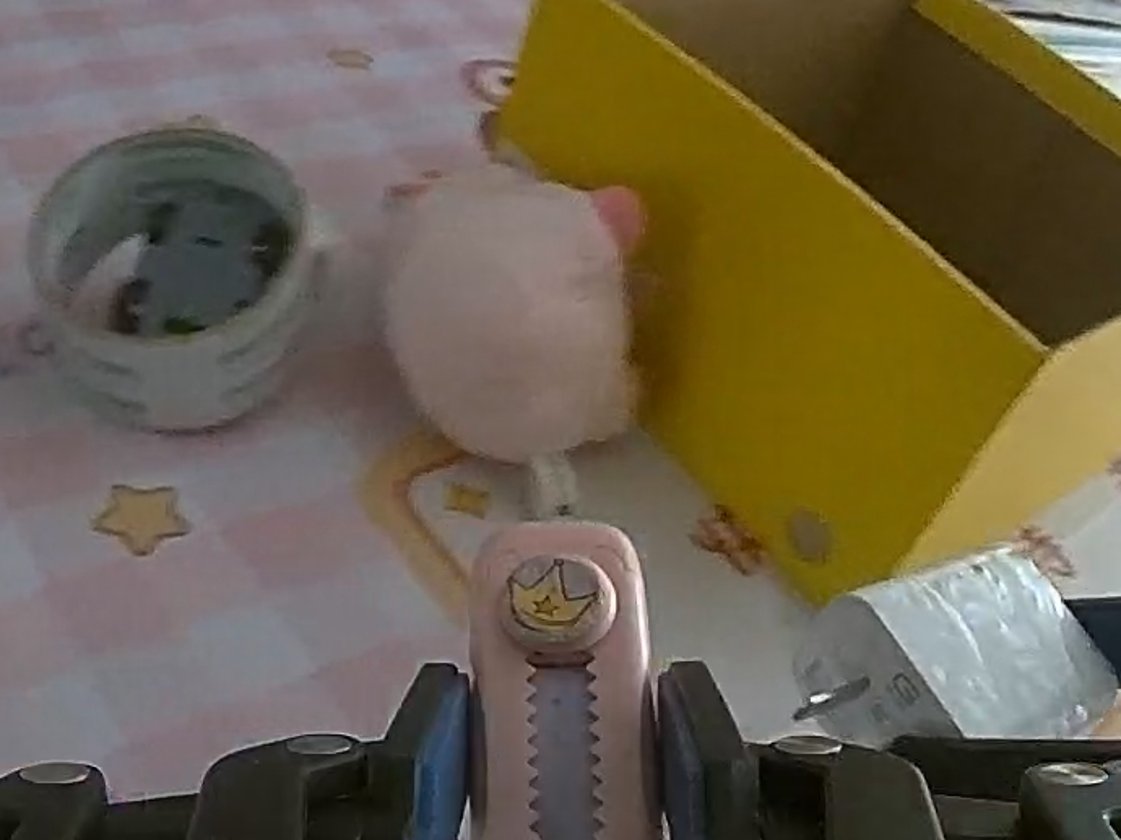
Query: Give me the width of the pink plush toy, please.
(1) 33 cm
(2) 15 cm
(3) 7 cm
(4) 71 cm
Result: 3
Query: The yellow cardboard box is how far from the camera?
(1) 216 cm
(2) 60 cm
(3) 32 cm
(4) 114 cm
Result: 3
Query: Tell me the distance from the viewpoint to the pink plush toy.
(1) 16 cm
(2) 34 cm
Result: 2
